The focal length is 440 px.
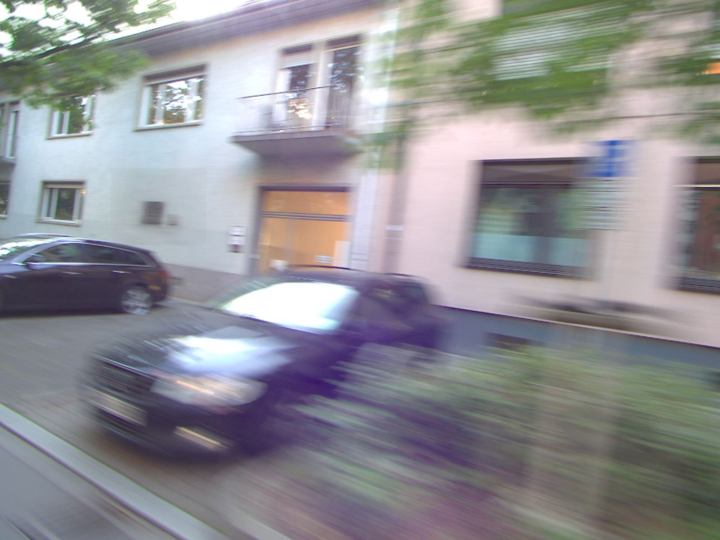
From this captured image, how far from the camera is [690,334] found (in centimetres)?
677

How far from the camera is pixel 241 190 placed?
11491 mm

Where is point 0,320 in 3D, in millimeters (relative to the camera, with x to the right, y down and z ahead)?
(-6069, 818, 7214)

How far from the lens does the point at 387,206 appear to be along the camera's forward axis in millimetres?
9264

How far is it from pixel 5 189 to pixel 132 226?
11.6 meters

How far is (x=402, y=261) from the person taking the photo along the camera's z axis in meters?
9.05

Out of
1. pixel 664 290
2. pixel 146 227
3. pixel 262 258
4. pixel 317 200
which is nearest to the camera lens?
pixel 664 290

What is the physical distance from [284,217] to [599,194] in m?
7.55

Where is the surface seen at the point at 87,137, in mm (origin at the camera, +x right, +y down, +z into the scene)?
(-9501, -4421, 15185)

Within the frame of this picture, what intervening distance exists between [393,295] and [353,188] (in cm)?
515

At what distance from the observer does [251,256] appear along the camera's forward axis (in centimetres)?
1122

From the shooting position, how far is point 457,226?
8555 millimetres

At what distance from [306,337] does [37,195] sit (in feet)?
58.8

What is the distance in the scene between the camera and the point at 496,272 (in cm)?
814

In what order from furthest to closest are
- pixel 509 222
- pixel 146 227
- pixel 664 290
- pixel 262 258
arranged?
1. pixel 146 227
2. pixel 262 258
3. pixel 509 222
4. pixel 664 290

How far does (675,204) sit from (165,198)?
12899mm

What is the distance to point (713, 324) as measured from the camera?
6658 mm

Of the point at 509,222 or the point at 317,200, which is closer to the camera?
the point at 509,222

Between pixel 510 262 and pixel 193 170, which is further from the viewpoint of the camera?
pixel 193 170

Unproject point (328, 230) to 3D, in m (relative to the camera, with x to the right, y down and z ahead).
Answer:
(-1.05, -1.24, 14.56)

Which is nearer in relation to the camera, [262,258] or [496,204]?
[496,204]

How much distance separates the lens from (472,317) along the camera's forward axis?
8.31m

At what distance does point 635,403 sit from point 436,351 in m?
2.61
